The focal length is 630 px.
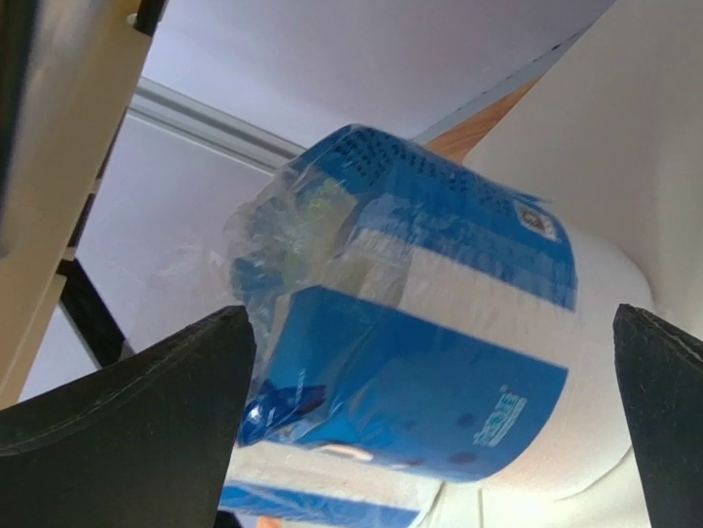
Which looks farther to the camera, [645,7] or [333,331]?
[645,7]

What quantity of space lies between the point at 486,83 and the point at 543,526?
32.9 cm

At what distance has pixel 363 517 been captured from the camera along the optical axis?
296mm

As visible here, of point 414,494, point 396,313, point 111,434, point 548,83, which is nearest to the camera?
point 111,434

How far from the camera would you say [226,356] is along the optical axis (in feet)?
0.457

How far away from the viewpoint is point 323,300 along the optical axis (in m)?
0.171

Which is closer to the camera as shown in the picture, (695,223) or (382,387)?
(382,387)

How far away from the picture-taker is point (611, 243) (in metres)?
0.244

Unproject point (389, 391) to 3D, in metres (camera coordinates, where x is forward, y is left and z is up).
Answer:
(0.174, -0.011, -0.035)

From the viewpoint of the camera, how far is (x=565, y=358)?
185mm

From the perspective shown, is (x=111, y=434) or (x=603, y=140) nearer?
(x=111, y=434)

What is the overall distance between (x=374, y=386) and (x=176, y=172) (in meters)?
0.549

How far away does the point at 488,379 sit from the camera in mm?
178

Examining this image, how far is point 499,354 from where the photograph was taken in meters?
0.178

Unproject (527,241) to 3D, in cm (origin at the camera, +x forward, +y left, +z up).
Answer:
(18.9, -5.4, 0.7)

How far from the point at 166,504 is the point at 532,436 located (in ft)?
0.388

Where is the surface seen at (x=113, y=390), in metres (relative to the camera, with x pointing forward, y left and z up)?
(0.102, 0.036, -0.019)

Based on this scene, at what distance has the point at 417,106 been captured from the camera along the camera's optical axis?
520 millimetres

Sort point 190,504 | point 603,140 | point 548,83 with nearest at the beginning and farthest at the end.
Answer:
point 190,504 → point 603,140 → point 548,83

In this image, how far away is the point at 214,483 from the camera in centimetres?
13.2

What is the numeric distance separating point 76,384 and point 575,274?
146 millimetres

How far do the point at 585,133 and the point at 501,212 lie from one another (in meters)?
0.122

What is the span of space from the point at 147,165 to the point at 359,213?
1.774 feet
